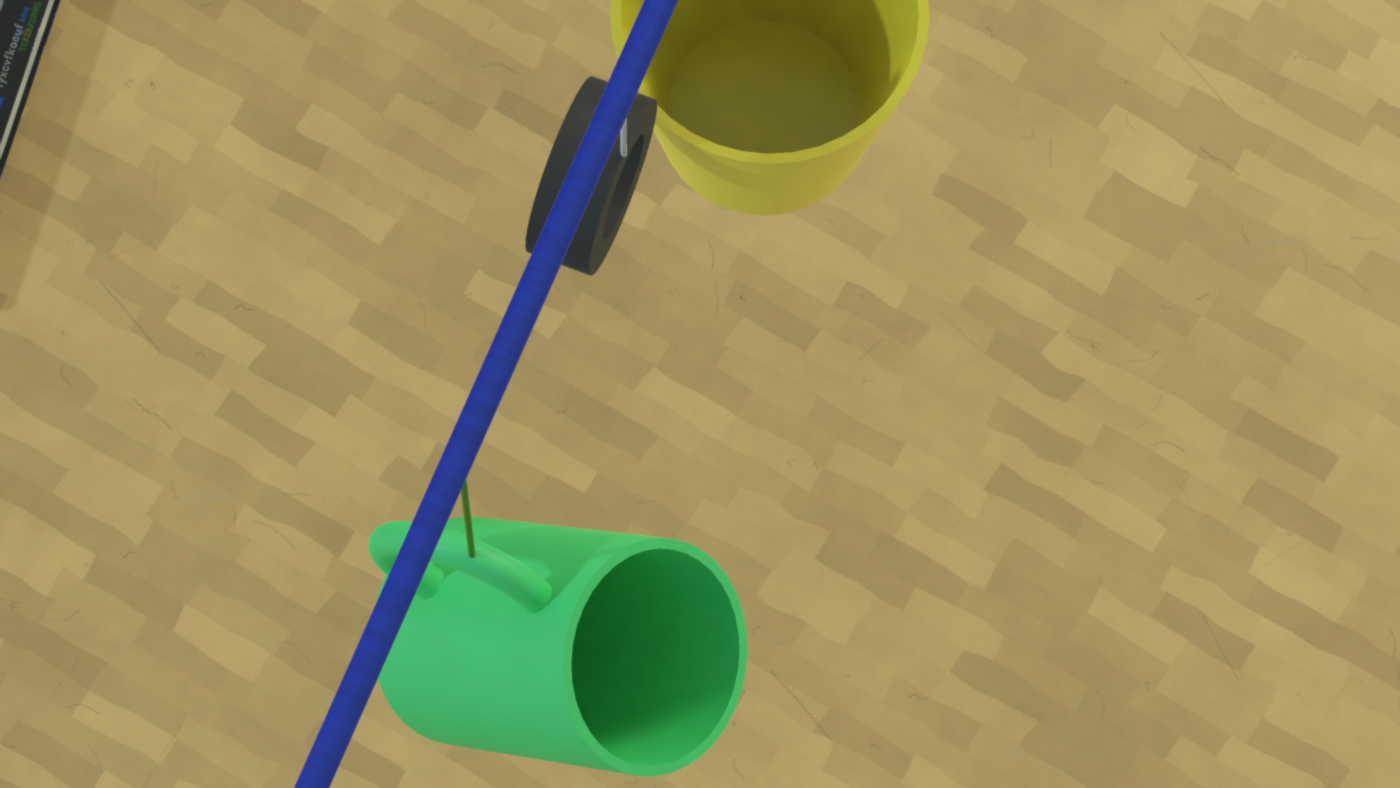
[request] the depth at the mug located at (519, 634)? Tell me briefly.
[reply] About 1.49 m from the camera.
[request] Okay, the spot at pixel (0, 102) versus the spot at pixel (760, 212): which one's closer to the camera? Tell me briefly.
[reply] The spot at pixel (760, 212).
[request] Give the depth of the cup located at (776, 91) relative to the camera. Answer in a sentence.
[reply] I'd say 1.59 m.
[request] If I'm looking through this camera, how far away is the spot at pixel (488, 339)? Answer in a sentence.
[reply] The depth is 1.87 m.
